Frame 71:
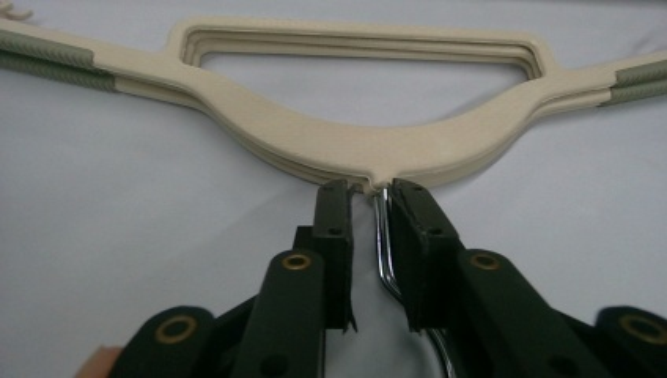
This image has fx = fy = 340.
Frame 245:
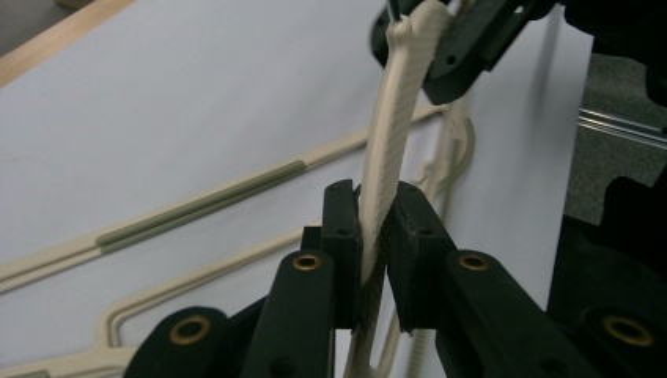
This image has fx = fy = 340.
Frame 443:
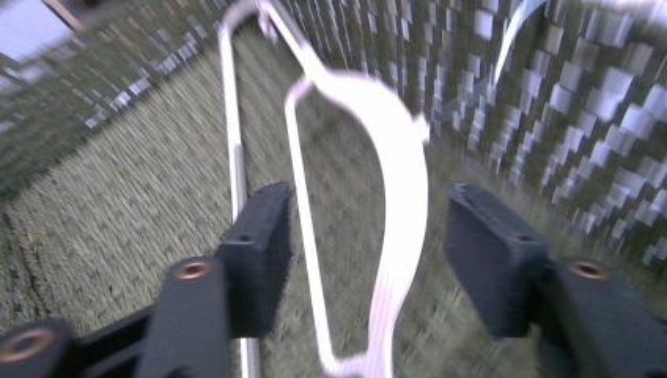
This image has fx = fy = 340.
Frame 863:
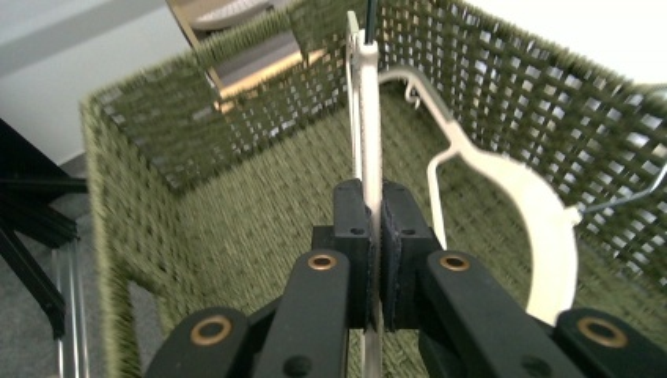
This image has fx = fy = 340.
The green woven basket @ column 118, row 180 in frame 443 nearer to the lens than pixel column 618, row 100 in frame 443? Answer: No.
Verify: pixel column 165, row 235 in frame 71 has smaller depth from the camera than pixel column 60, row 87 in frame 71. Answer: Yes.
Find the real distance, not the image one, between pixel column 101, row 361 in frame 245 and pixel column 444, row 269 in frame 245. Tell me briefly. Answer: roughly 20.9 centimeters
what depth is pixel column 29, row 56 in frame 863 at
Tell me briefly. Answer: Roughly 100.6 centimeters.
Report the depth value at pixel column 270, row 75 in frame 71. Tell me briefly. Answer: 14.3 centimeters from the camera.
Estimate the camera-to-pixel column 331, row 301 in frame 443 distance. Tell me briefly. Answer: About 18.9 centimeters from the camera.
